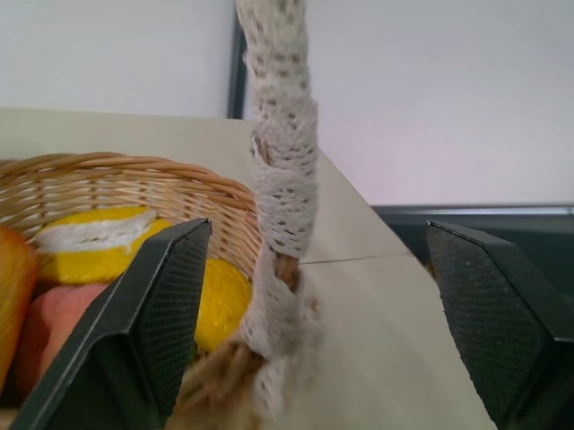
The camera sees the spot at pixel (x=482, y=305) at a depth of 7.3 centimeters.
Depth comparison of the spot at pixel (x=128, y=250) and the spot at pixel (x=526, y=271): the farther is the spot at pixel (x=128, y=250).
The spot at pixel (x=138, y=296) appears at a camera distance of 6.2 centimeters.
